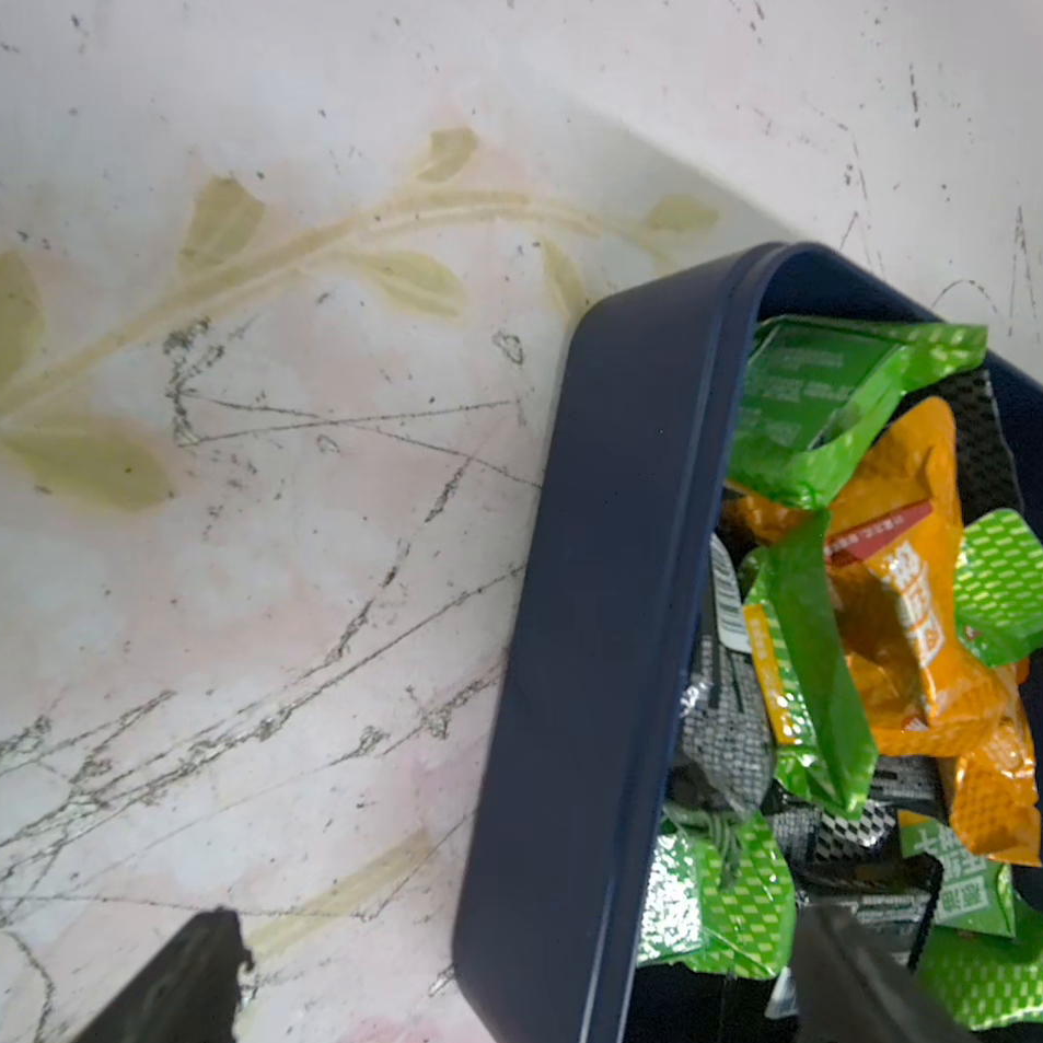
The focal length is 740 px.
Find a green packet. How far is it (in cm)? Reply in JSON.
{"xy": [813, 704], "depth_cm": 16.1}
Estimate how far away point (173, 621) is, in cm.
15.1
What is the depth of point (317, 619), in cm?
16.6
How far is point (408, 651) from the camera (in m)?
0.18
